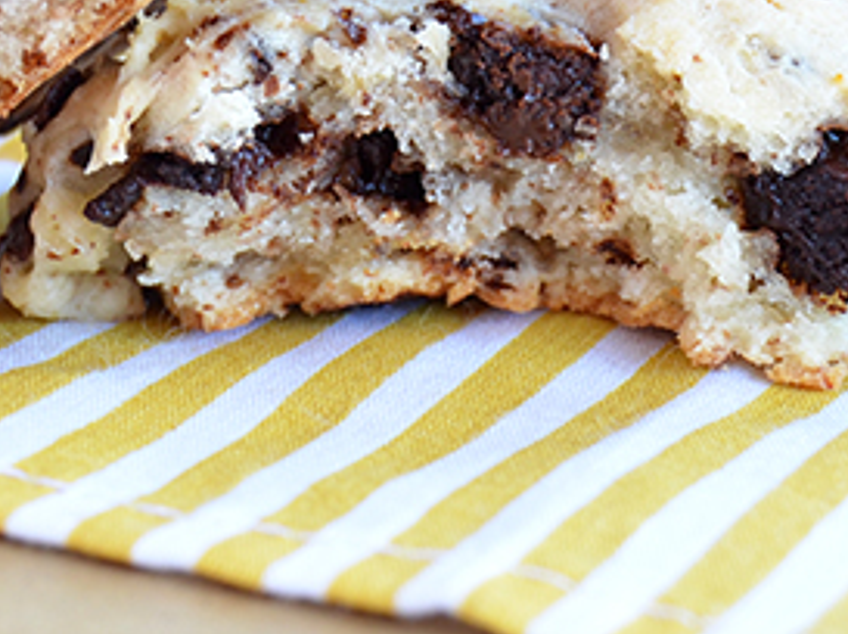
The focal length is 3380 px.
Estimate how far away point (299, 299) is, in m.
0.237
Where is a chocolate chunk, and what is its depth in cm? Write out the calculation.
Pixel: (200, 172)
Edges: (85, 209), (309, 138)
Span in the image = sqrt((309 - 85)^2 + (209 - 138)^2) = 235 px
True span: about 1.6 cm
Depth = focal length * true span / span in the image = 3380 * 1.6 / 235 = 23.0 cm
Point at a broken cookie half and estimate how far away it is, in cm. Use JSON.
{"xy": [535, 156], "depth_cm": 23.1}
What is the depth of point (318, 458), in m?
0.219
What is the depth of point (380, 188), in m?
0.232
